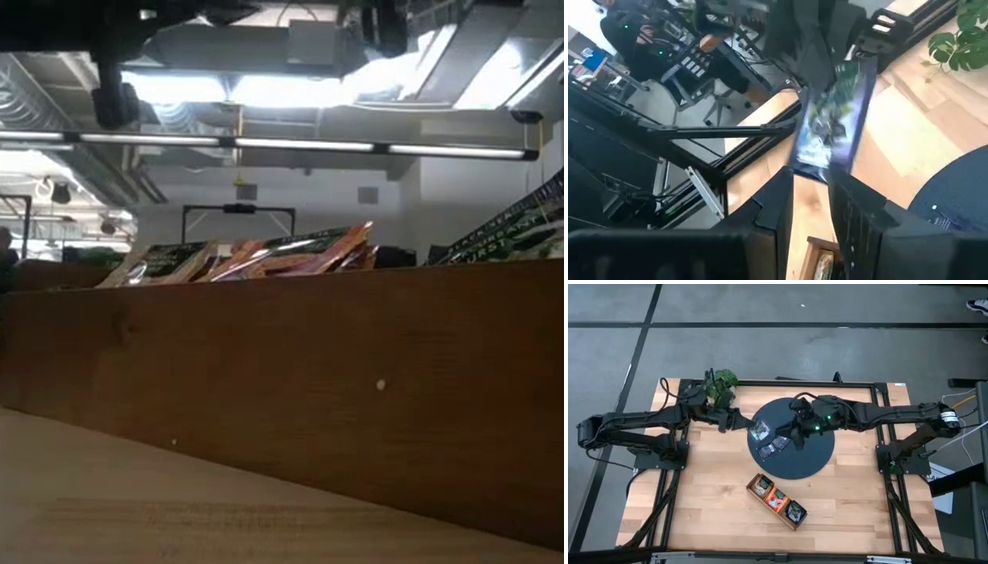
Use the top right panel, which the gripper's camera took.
- horizontal and vertical end effector correction for the blue-green sachet at (832, 117) (cm): right 1.4; up 1.7
- the blue-green sachet at (832, 117) depth along approach from the jaw tips (cm): 4.4
